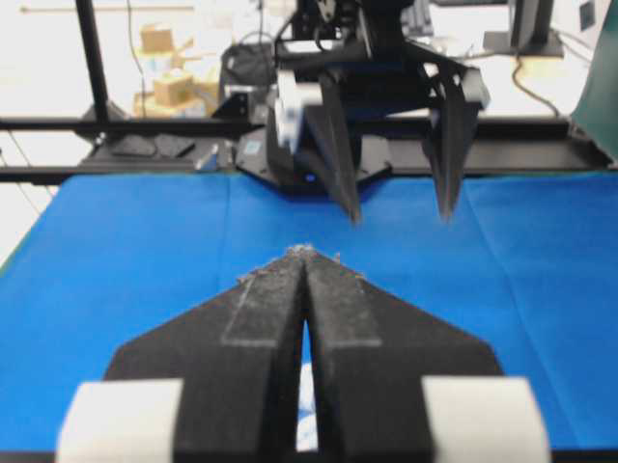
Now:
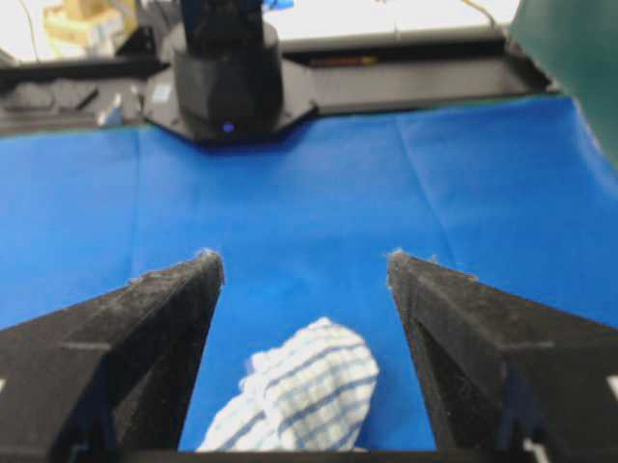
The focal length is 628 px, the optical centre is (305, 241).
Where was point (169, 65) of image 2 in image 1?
[261, 126]
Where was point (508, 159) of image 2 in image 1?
[569, 223]
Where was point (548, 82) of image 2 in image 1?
[610, 161]
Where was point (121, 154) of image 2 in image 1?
[213, 194]
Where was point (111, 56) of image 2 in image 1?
[208, 118]
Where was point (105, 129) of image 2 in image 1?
[201, 173]
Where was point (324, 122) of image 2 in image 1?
[398, 181]
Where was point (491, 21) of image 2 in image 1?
[555, 112]
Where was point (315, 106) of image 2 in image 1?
[390, 167]
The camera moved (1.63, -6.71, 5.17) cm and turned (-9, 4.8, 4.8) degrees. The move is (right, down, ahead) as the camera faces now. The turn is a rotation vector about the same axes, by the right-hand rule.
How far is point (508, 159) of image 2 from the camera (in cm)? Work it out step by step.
Match in image 1: (569, 223)
Lens distortion: small
Without the rotation = (569, 223) rotated by (9, -4.8, -4.8) degrees = (507, 105)
Parallax in y = 105 − 159 = -54 px
Pixels from centre = 105 − 241 = -136 px
Depth = (focal length × move down − pixels from centre × move ahead) / parallax = (628 × (-6.71) − (-136) × 5.17) / (-54) = (-4213.88 − (-703.12)) / (-54) = -3510.76 / (-54) = 65.0 cm
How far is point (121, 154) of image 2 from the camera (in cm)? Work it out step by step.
Match in image 1: (213, 194)
Lens distortion: small
Without the rotation = (213, 194) rotated by (9, -4.8, -4.8) degrees = (148, 102)
Parallax in y = 102 − 154 = -52 px
Pixels from centre = 102 − 241 = -139 px
Depth = (focal length × move down − pixels from centre × move ahead) / parallax = (628 × (-6.71) − (-139) × 5.17) / (-52) = (-4213.88 − (-718.63)) / (-52) = -3495.25 / (-52) = 67.2 cm
